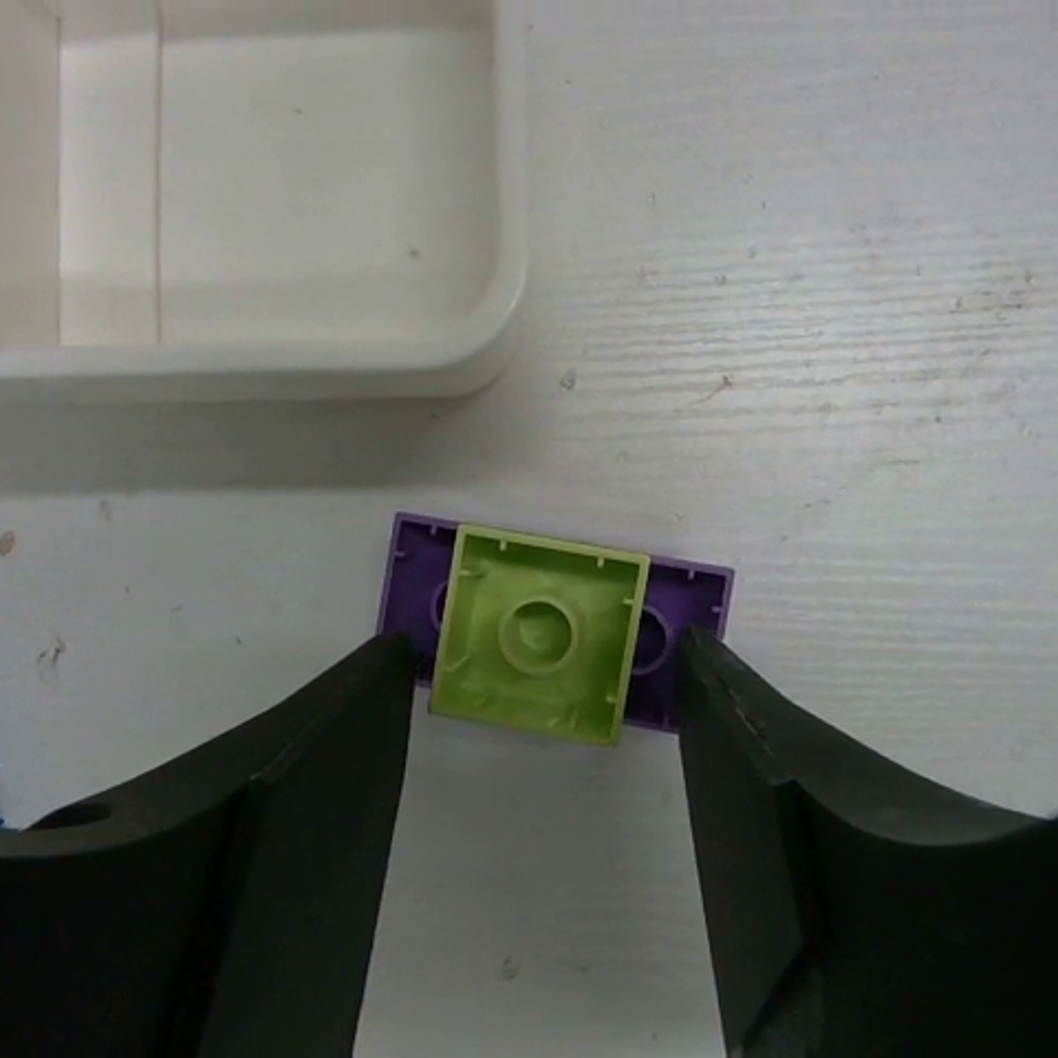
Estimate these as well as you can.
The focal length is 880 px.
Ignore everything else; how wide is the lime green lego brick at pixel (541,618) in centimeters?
3

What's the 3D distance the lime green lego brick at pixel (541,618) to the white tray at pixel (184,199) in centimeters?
12

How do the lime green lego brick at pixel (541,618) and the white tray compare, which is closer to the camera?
lime green lego brick

